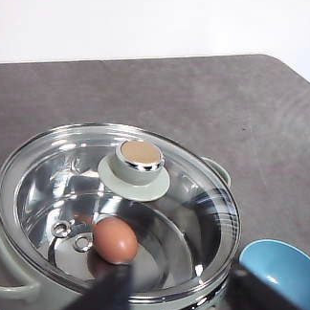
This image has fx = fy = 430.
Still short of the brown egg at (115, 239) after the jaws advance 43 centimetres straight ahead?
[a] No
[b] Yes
a
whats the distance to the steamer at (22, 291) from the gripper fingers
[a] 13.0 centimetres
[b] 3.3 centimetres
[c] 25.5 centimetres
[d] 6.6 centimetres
c
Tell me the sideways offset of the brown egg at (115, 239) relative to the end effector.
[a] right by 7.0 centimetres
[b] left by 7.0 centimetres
b
